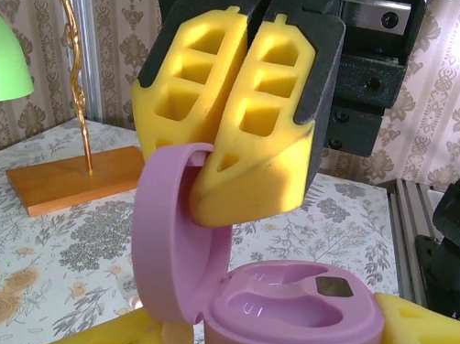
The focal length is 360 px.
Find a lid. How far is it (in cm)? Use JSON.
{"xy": [161, 261], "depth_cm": 6.3}
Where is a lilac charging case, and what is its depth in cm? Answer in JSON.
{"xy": [293, 327], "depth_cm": 6.6}
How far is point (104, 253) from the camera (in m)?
0.455
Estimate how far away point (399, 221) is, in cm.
62.2
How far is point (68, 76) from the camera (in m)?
0.780
